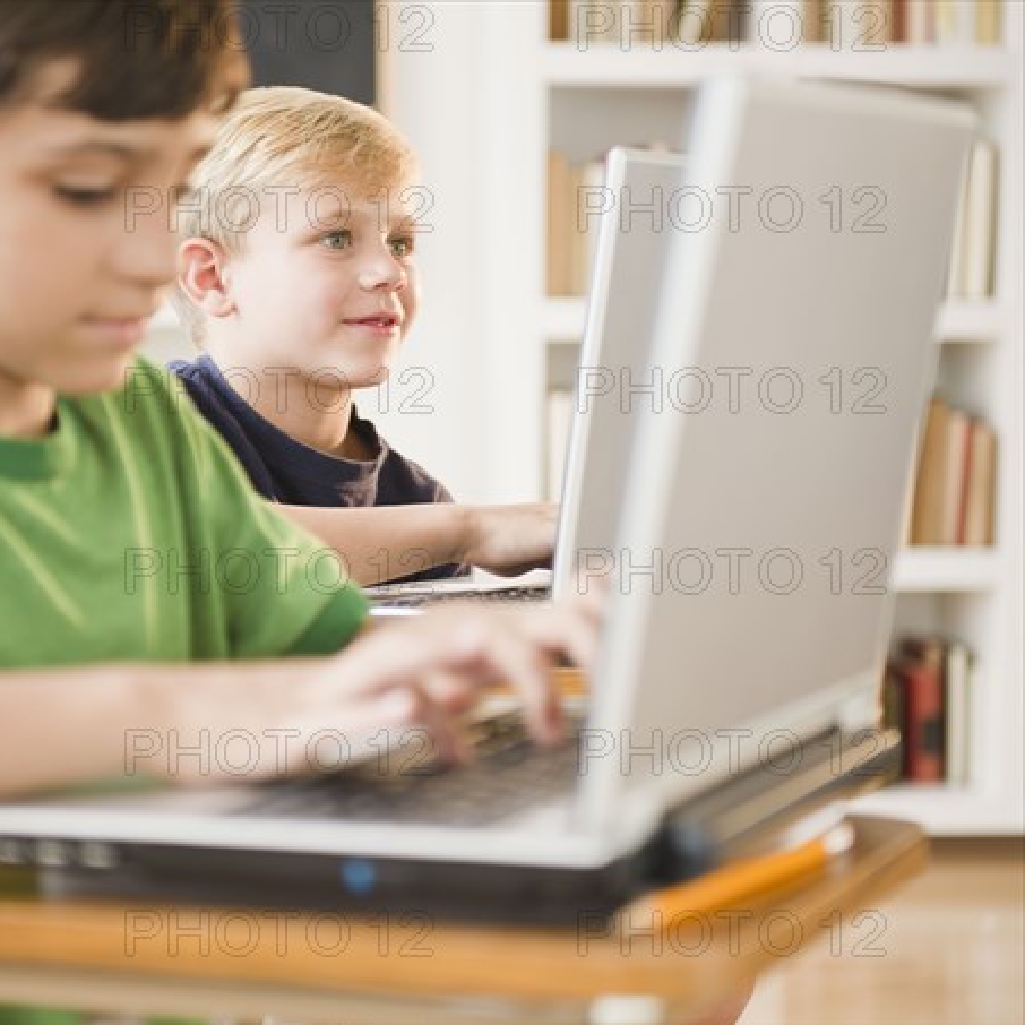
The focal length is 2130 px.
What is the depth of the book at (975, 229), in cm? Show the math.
Endpoints: (986, 137), (966, 300)
Actual size ~ 28.3 cm
Size in the image = sqrt((986 - 966)**2 + (300 - 137)**2) = 164 px
Distance from the camera = focal length * actual size / size in the image = 2130 * 28.3 / 164 = 367.6 cm
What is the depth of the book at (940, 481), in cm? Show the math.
Endpoints: (948, 403), (931, 545)
Actual size ~ 25.0 cm
Size in the image = sqrt((948 - 931)**2 + (545 - 403)**2) = 143 px
Distance from the camera = focal length * actual size / size in the image = 2130 * 25.0 / 143 = 372.4 cm
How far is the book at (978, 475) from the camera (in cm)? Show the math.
Endpoints: (985, 419), (975, 547)
Actual size ~ 22.3 cm
Size in the image = sqrt((985 - 975)**2 + (547 - 419)**2) = 128 px
Distance from the camera = focal length * actual size / size in the image = 2130 * 22.3 / 128 = 371.1 cm
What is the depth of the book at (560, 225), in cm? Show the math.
Endpoints: (561, 155), (558, 297)
Actual size ~ 24.2 cm
Size in the image = sqrt((561 - 558)**2 + (297 - 155)**2) = 142 px
Distance from the camera = focal length * actual size / size in the image = 2130 * 24.2 / 142 = 363.0 cm
